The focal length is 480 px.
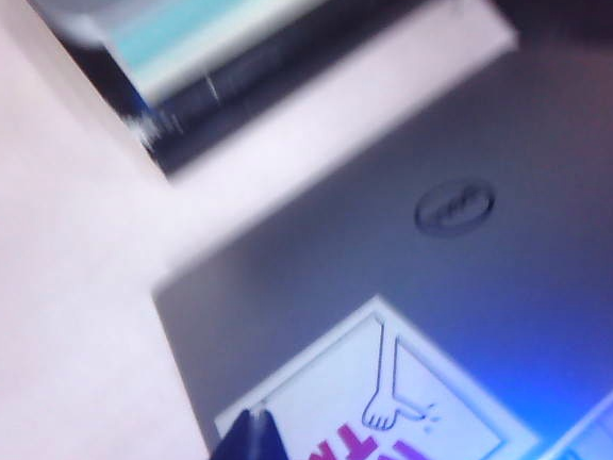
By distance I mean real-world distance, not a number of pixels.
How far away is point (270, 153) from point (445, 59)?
155 millimetres

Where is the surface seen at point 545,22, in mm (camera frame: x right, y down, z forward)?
(189, -164, 387)

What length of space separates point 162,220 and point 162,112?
0.250 ft

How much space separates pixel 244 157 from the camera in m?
0.345

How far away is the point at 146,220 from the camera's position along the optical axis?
0.331 m

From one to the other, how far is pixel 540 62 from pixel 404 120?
0.112m

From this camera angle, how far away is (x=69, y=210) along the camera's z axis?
32.6 centimetres

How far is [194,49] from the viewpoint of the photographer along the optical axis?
28.3cm

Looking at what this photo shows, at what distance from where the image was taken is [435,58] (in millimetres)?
374

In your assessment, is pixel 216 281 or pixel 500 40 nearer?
pixel 216 281

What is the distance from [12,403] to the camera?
12.05 inches

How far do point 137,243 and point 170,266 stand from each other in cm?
2.7

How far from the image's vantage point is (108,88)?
28.9 cm

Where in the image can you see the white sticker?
(378, 409)

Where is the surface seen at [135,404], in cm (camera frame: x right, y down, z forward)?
(-11.2, 11.4, 31.5)

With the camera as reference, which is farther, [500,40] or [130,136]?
[500,40]

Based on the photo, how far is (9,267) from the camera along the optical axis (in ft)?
1.038
